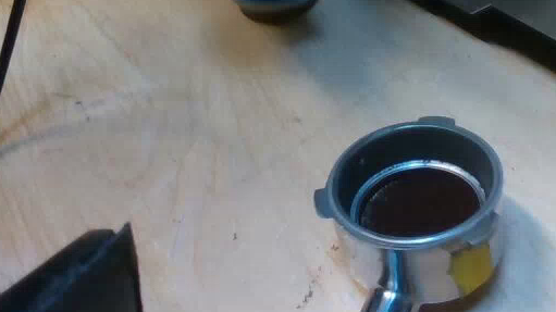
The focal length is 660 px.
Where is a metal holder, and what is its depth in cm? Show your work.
Position in the image: (410, 196)
Edges: (340, 239), (501, 239)
Apparent size = 501 - 340 = 161 px
Actual size ≈ 5.3 cm
Distance from the camera = focal length * actual size / apparent size = 660 * 5.3 / 161 = 21.7 cm
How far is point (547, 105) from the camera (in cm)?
29.7
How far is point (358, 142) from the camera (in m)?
0.240
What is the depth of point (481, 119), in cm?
29.5
